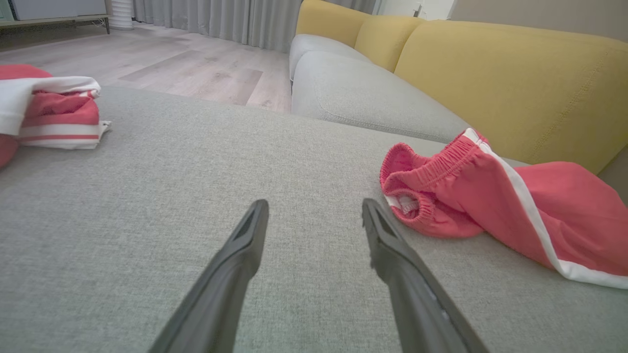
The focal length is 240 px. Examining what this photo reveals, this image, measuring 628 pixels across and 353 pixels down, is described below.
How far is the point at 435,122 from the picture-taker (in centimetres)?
66.6

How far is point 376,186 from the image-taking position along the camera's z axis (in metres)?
0.253

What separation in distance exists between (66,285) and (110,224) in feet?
0.142

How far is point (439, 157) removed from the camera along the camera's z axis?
0.194 meters

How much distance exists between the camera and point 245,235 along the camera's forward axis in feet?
0.274

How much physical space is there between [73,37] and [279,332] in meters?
2.831

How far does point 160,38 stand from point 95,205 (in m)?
2.994

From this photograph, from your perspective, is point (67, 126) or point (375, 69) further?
point (375, 69)

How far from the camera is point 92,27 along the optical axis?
217.2cm

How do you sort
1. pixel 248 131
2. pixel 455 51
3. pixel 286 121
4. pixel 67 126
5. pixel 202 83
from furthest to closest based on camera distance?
pixel 202 83 → pixel 455 51 → pixel 286 121 → pixel 248 131 → pixel 67 126

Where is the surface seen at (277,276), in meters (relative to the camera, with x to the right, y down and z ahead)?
(-0.023, 0.058, 0.155)

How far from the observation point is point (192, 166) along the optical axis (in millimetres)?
218

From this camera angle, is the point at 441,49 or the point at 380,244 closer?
the point at 380,244

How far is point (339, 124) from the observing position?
41.4 centimetres

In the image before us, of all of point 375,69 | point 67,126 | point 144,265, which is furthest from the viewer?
point 375,69

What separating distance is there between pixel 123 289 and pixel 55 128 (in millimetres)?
167

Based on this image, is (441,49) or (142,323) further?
(441,49)

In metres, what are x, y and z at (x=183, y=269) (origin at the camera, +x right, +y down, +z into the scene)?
(-0.080, 0.050, 0.145)

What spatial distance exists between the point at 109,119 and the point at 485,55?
3.536ft

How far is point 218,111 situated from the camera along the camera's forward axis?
34.1 cm

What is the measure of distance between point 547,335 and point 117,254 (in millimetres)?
299

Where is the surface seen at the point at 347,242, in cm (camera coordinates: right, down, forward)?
(2.6, 4.3, 18.7)

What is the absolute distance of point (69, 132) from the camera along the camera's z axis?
0.194 m
